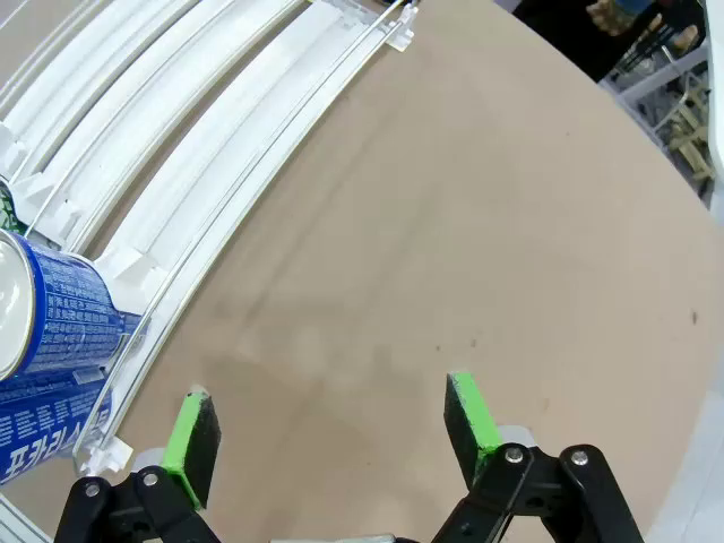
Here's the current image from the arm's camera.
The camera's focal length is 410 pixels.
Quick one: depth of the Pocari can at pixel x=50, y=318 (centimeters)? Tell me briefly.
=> 10.6 cm, roughly.
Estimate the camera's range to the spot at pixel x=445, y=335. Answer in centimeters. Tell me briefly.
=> Somewhere near 26.8 cm.
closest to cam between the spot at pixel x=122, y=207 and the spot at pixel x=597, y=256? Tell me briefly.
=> The spot at pixel x=122, y=207 is nearer.
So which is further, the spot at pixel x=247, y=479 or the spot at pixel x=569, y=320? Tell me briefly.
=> The spot at pixel x=569, y=320 lies farther out.
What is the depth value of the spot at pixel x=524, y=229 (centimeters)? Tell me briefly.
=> About 29.4 cm from the camera.
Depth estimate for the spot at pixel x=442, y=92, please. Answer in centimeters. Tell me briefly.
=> Depth: 29.4 cm.
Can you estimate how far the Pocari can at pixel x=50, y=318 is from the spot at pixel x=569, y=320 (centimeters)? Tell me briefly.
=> approx 32.3 cm
